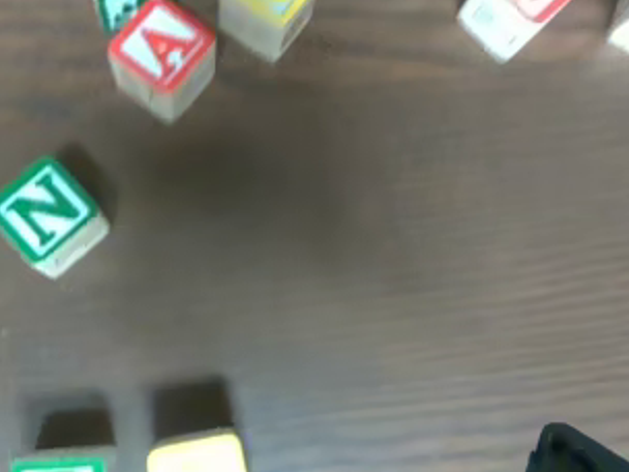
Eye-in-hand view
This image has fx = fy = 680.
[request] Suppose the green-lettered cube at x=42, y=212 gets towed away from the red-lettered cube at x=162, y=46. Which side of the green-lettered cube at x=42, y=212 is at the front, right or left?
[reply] Left.
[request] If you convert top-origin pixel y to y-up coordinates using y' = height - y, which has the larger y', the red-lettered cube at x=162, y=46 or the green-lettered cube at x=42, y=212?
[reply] The red-lettered cube.
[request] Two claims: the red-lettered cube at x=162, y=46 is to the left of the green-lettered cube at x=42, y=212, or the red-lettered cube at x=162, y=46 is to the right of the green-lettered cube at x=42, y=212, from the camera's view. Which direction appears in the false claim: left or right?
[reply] Left.
